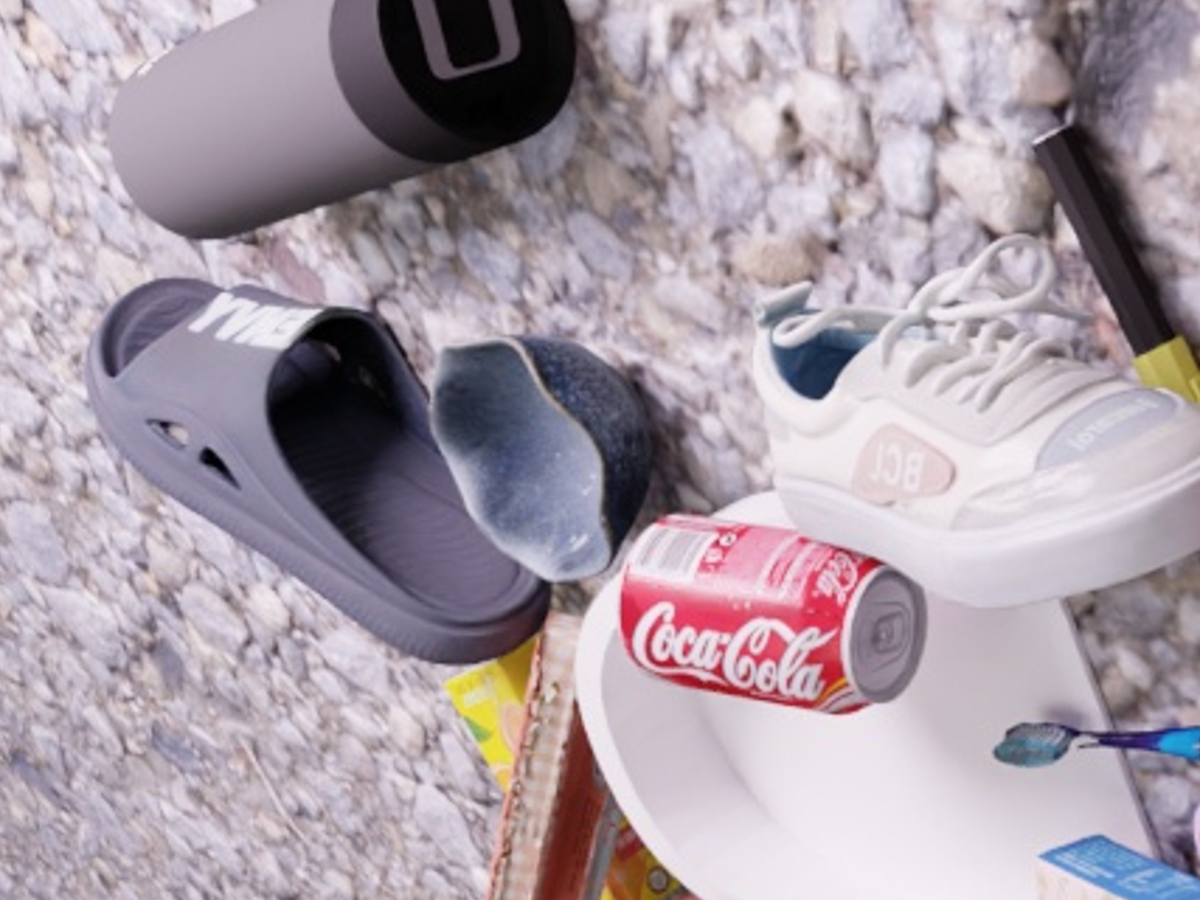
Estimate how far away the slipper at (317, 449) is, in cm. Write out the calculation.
Opposite edges: (107, 310), (549, 609)
Real size parallel to the image plane ≈ 23.7 cm
Size in pixels = √((549 − 107)² + (609 − 310)²) = 534 px
Focal length ≈ 2580 px
Depth = focal length × real size / size in pixels = 2580 × 23.7 / 534 = 114.5 cm
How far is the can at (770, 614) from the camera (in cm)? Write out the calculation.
Opposite edges: (616, 588), (925, 644)
Real size parallel to the image plane ≈ 11.4 cm
Size in pixels = √((925 − 616)² + (644 − 588)²) = 314 px
Depth = focal length × real size / size in pixels = 2580 × 11.4 / 314 = 93.7 cm
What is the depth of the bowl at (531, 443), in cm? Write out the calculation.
Opposite edges: (545, 336), (545, 579)
Real size parallel to the image plane ≈ 9.9 cm
Size in pixels = 579 − 336 = 243 px
Depth = focal length × real size / size in pixels = 2580 × 9.9 / 243 = 105.1 cm
